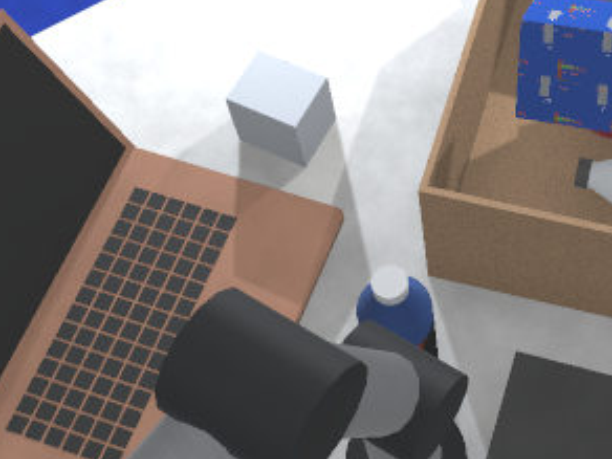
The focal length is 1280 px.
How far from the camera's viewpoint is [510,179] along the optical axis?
1266 millimetres

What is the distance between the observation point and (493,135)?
4.237 ft

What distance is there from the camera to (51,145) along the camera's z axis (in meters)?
1.240

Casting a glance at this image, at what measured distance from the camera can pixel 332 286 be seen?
1242 mm

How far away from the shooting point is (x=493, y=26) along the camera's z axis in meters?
1.245

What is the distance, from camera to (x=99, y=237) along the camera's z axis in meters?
1.287
